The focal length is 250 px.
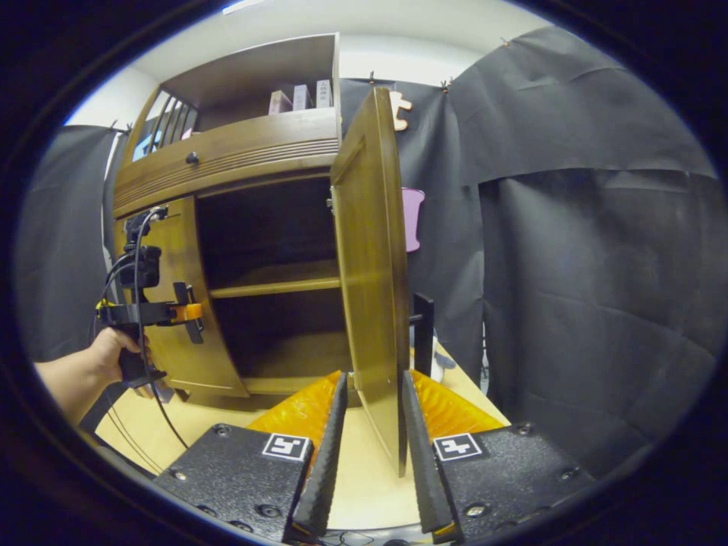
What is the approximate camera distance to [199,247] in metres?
0.38

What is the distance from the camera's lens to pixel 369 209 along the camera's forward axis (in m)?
0.17

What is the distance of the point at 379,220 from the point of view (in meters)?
0.15

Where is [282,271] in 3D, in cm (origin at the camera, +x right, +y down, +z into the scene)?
(-18.9, -0.4, 54.1)

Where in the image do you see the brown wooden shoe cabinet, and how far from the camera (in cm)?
[228, 155], 34.4 cm

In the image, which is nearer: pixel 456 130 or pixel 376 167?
pixel 376 167

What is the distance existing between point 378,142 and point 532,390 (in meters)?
0.91

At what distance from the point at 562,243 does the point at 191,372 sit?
1.04 m

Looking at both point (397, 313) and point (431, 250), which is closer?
point (397, 313)

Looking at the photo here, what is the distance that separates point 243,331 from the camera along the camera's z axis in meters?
0.77

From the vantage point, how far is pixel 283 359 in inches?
24.80

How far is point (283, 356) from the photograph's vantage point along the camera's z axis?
0.64 meters

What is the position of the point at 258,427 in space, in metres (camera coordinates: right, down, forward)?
(-0.045, 0.072, 0.075)

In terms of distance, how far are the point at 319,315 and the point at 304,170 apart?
0.55 m

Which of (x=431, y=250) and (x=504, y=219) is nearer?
(x=504, y=219)

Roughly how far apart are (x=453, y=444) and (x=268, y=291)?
0.41 meters

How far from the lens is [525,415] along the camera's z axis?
0.59 metres

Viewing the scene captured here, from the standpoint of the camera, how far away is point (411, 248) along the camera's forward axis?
3.449 feet

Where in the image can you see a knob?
(191,158)
